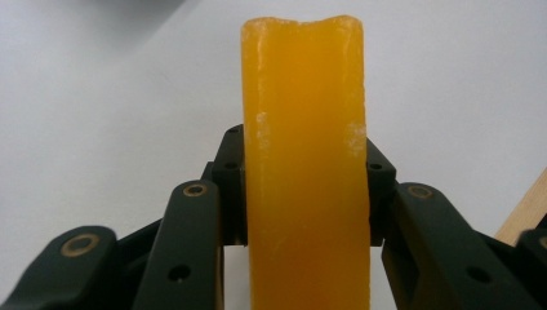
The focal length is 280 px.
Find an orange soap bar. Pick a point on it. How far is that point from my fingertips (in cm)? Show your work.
Where the fingertips would meet: at (286, 143), depth ≈ 10.8 cm
Orange soap bar: at (301, 56), depth ≈ 7.6 cm
Ahead = object depth - fingertip depth = 7.6 - 10.8 = -3.2 cm
Right of the fingertips ≈ 0.3 cm
Down from the fingertips ≈ -2.2 cm
Straight-line distance = √(ahead² + right² + down²) = √((-3.2)² + 0.3² + (-2.2)²) = 3.9 cm
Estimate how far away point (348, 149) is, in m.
0.077
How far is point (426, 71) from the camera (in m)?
0.185
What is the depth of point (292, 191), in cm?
7.6
